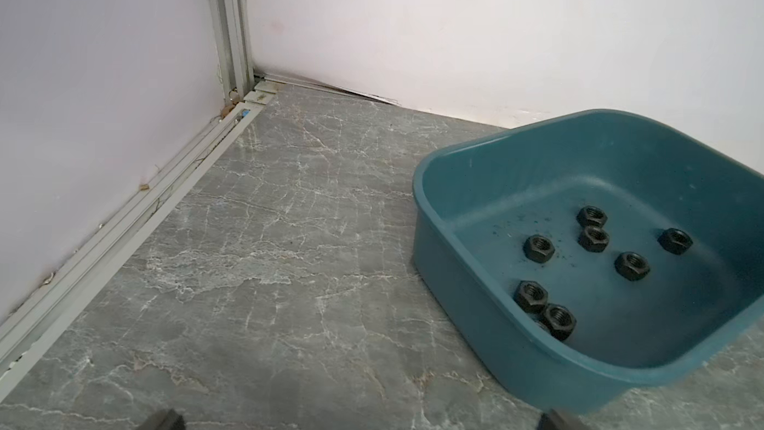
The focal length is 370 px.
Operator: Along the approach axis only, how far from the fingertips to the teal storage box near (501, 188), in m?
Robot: 0.22
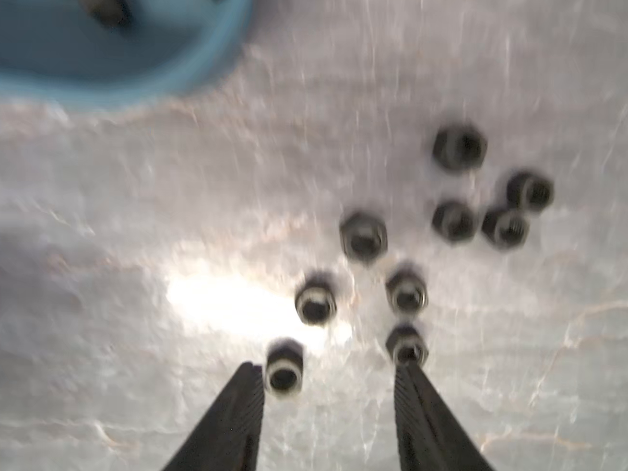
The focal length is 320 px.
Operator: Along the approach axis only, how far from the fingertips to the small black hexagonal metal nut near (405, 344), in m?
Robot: 0.07
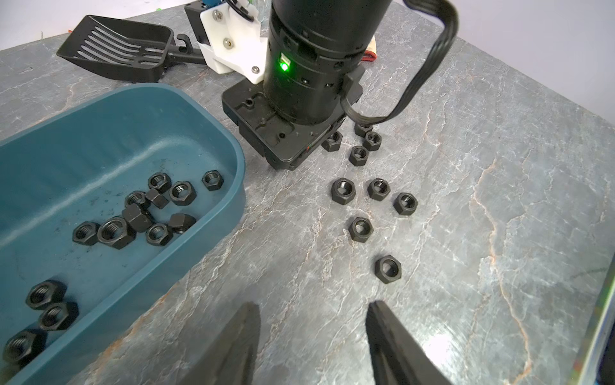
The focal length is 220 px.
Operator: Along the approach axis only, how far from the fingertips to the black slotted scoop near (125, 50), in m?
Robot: 0.32
